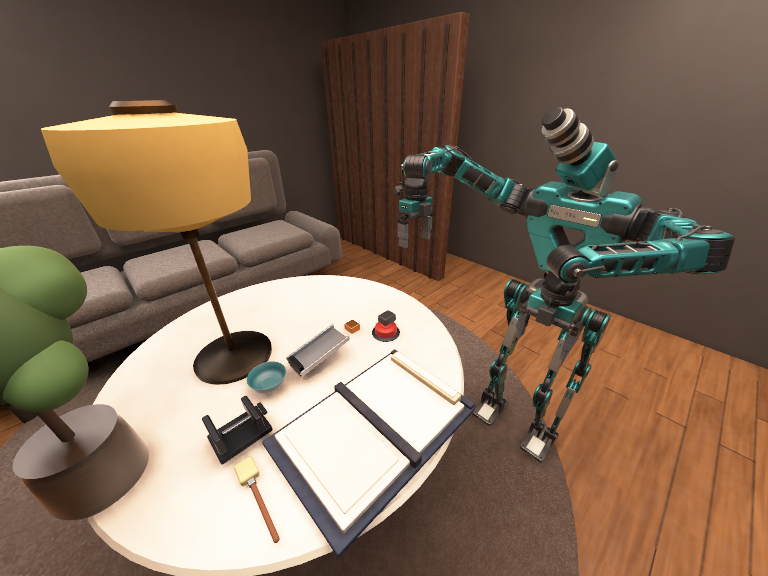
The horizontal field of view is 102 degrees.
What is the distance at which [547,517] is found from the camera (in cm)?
132.6

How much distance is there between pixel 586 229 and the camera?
3.309 ft

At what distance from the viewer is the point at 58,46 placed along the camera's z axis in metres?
2.148

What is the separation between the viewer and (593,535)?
127.8cm

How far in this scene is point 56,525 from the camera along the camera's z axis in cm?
133.0

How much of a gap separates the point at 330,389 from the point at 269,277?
1.678 metres

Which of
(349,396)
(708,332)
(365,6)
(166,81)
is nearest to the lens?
(349,396)

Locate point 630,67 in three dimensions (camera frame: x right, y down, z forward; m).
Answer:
(1.548, -1.385, 1.963)

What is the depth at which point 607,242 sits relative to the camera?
98.0 centimetres

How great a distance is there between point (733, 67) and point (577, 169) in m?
1.716

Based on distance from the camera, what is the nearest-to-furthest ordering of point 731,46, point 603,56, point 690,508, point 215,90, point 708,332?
point 690,508 → point 731,46 → point 603,56 → point 708,332 → point 215,90

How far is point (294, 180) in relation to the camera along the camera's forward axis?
3.694m

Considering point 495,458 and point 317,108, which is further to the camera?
point 317,108

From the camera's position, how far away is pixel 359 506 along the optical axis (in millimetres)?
680

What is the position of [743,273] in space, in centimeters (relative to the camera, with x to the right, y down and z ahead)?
(223.3, -9.0, 194.1)

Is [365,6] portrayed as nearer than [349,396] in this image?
No

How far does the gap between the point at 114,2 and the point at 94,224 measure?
1.625 m

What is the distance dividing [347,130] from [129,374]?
9.430ft

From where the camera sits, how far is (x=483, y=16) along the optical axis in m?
2.444

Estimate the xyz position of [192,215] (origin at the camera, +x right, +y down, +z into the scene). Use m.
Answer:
(-0.435, -0.165, 0.710)

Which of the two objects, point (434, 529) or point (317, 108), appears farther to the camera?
point (317, 108)

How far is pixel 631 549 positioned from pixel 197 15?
4.350m

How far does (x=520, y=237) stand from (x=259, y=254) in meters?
2.283
